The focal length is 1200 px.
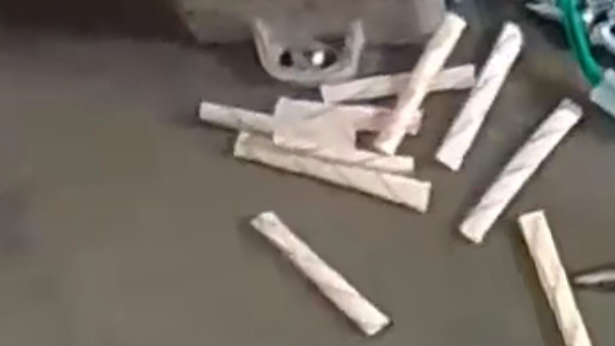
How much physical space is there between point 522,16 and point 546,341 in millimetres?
64

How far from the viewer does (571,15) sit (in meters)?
0.226

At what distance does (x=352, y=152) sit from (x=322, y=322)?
32mm

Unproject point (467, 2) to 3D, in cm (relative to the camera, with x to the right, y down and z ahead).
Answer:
(3.1, -3.3, 23.4)

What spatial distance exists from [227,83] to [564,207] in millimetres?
69

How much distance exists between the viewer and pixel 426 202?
226 mm

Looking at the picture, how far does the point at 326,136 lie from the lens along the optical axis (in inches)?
8.98

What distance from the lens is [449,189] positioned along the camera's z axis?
0.741 ft

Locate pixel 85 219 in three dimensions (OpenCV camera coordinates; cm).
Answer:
(-4.3, 0.9, 23.6)

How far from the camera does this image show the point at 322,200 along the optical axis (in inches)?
8.96

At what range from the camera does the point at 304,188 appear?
9.00 inches

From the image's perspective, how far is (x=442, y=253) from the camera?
0.731ft

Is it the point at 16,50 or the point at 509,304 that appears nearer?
the point at 509,304

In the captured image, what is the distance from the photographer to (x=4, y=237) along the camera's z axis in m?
0.235

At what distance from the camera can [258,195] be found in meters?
0.230

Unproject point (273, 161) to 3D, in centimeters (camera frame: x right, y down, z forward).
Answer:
(-0.6, -0.2, 22.9)

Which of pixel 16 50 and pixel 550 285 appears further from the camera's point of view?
pixel 16 50

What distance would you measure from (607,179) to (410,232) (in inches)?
1.52

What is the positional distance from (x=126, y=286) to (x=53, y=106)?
1.56 inches
